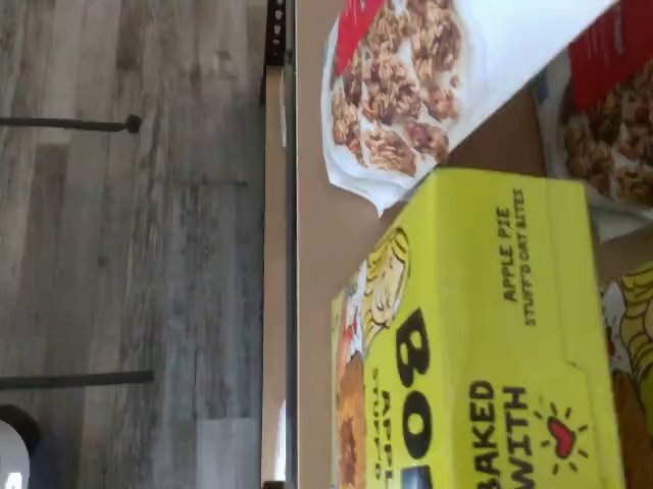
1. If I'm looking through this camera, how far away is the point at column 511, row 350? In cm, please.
approximately 16.6 cm
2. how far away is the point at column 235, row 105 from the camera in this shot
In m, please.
approximately 1.175 m
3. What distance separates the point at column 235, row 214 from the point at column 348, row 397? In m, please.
approximately 0.875 m
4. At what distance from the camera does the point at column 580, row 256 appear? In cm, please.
approximately 18.0 cm
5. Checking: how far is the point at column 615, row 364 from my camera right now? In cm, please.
approximately 26.1 cm
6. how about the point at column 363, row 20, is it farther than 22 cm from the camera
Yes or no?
yes
